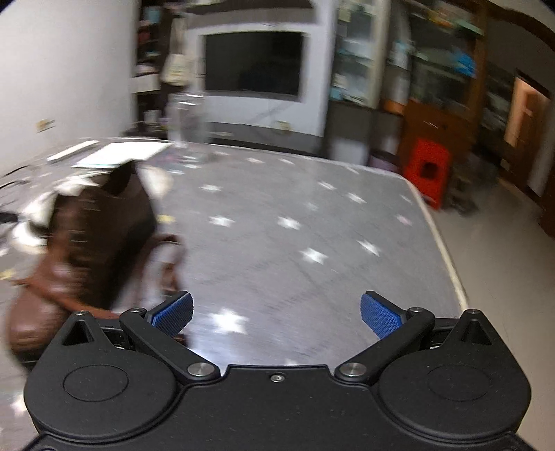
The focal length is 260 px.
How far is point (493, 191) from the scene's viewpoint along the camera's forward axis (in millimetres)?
2523

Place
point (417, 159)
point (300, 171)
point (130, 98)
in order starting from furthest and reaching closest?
1. point (130, 98)
2. point (417, 159)
3. point (300, 171)

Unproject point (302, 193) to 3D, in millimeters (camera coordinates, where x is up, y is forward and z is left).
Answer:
(53, 379, -36)

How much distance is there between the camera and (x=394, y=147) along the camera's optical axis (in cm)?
194.4

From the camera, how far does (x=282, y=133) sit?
6.826 feet

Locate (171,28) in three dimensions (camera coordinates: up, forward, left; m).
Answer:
(1.961, 1.801, 1.048)

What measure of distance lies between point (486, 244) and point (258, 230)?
2.02 m

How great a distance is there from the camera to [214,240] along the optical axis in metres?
0.27

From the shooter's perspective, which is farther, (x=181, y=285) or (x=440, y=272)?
(x=440, y=272)

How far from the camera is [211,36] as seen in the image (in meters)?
1.82

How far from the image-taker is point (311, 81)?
6.094 ft

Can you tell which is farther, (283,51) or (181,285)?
(283,51)

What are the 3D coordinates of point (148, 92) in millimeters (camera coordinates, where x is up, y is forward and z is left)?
(1372, 2094, 1298)

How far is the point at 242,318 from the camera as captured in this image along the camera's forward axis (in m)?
0.19

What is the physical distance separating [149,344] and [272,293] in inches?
6.21

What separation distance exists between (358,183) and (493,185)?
3683mm

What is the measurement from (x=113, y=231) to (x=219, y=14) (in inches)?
96.39

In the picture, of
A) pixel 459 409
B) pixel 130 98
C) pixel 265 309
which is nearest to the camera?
pixel 459 409

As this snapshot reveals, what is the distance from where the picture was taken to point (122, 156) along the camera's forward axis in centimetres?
46.4

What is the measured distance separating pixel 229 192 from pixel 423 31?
2.38m

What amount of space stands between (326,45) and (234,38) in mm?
810

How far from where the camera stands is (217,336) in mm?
174

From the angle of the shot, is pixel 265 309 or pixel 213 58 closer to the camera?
pixel 265 309
